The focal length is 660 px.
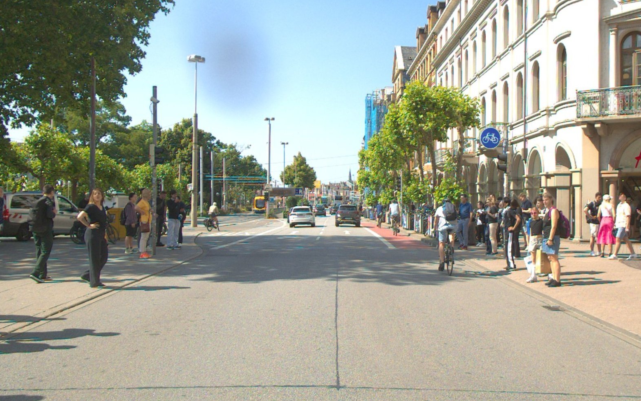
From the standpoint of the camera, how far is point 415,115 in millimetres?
30189

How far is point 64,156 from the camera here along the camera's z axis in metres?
37.8

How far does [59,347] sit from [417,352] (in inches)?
151

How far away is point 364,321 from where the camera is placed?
867 centimetres

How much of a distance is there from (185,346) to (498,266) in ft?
37.1

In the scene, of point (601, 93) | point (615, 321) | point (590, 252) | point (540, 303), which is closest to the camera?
point (615, 321)

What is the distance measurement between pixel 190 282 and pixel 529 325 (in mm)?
6765

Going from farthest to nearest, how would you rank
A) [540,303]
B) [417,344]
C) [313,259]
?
[313,259]
[540,303]
[417,344]

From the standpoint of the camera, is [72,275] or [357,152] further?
[357,152]

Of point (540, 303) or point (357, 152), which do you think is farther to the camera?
point (357, 152)

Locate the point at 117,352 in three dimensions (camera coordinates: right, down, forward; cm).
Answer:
(-213, 152, 704)

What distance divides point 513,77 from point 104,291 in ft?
87.6

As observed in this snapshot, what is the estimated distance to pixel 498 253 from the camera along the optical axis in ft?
66.3

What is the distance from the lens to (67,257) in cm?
1845

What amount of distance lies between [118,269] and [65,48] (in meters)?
6.80

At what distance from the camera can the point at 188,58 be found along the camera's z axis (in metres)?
50.5

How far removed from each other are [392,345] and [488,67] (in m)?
33.5

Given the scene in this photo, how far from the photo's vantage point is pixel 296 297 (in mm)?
10737

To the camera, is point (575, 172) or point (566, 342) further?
point (575, 172)

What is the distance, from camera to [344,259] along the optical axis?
60.1ft

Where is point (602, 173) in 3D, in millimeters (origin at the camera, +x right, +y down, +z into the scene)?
(10549, -949, 24242)

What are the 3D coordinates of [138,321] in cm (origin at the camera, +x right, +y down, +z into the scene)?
(-237, 150, 874)

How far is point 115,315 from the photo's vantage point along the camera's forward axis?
9099mm
